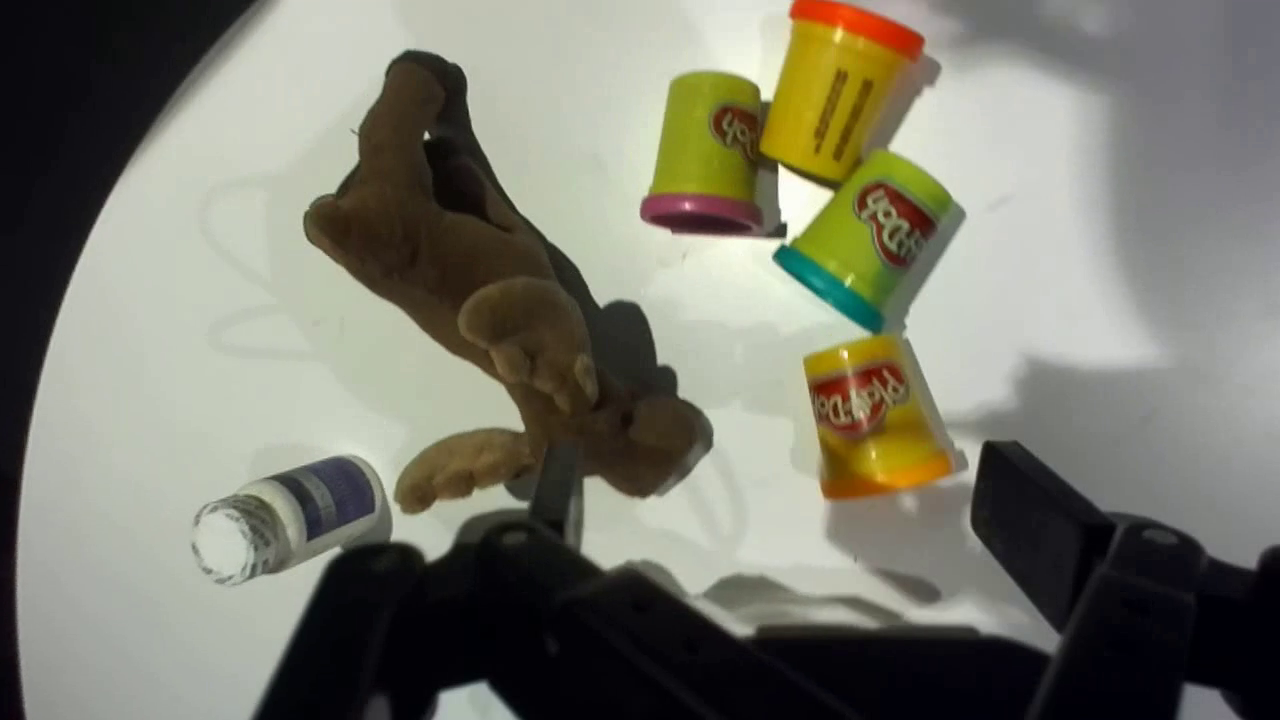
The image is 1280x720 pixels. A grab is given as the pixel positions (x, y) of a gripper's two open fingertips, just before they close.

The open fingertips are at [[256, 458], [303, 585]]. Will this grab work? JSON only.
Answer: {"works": true}

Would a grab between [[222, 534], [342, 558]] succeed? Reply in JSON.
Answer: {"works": true}

